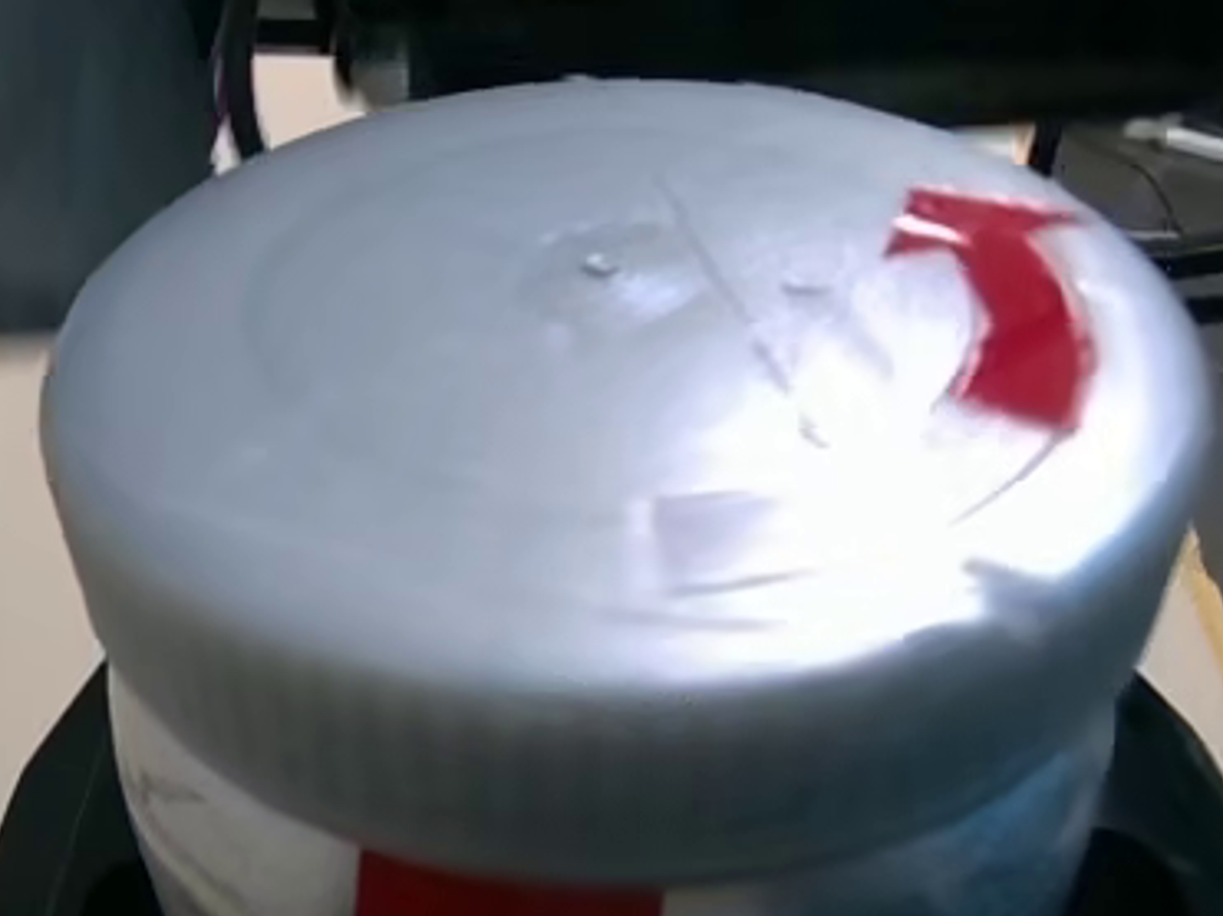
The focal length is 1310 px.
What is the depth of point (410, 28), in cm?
13.2
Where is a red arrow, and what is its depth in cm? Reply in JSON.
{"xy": [1026, 373], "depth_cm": 6.5}
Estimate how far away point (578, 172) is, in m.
0.079
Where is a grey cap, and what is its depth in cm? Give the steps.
Position in the image: (558, 499)
Edge pixels: (54, 482), (1191, 482)
Size in pixels = 1191 - 54 = 1137 px
Actual size: about 5.5 cm
Distance from the camera = focal length * actual size / size in pixels = 1310 * 5.5 / 1137 = 6.3 cm
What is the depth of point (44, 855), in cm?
8.0
